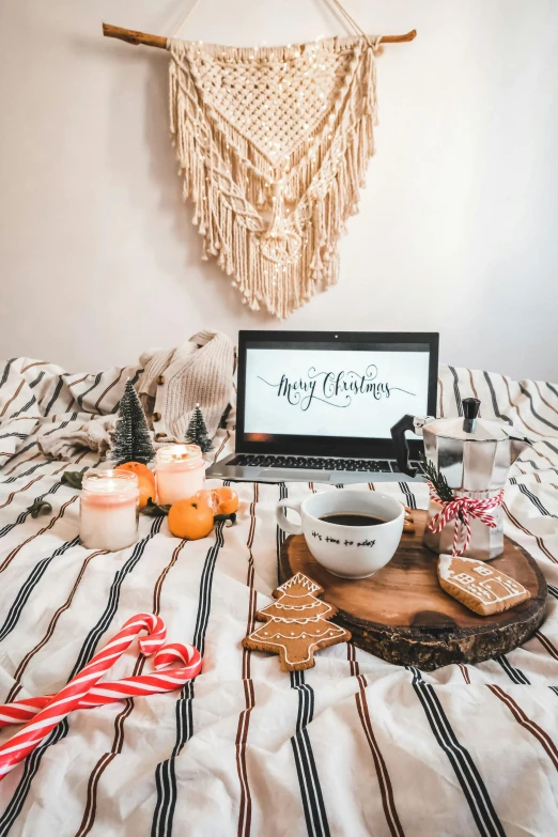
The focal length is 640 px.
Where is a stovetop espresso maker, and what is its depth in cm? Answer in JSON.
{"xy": [464, 470], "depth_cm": 73.6}
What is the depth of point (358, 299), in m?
1.830
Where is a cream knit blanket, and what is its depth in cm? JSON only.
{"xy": [159, 397], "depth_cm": 134.1}
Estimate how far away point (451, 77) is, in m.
1.684
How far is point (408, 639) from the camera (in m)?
0.603
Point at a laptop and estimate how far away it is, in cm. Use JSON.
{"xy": [328, 404], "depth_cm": 118.5}
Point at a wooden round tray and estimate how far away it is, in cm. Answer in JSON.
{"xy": [423, 605], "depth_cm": 64.5}
